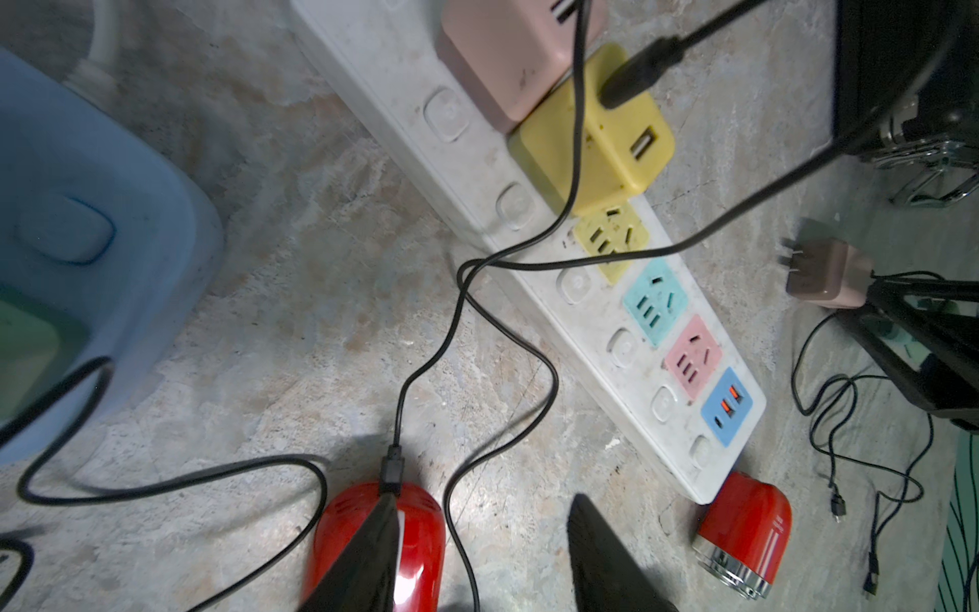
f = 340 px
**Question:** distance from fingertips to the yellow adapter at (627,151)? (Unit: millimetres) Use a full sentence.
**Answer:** From the end effector fingertips to the yellow adapter at (627,151) it is 107 millimetres.

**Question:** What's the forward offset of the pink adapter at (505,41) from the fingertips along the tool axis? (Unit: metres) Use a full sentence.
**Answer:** The approach-axis offset between the TCP and the pink adapter at (505,41) is 0.061 metres.

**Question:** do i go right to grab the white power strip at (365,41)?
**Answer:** nope

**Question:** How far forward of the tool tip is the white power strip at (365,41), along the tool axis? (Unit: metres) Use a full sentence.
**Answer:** Along the gripper's pointing direction, the white power strip at (365,41) lies ahead of the fingertips by 0.083 metres.

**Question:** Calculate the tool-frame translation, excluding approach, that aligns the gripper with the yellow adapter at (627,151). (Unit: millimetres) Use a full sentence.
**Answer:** Move the gripper 45 millimetres to the right and 81 millimetres up.

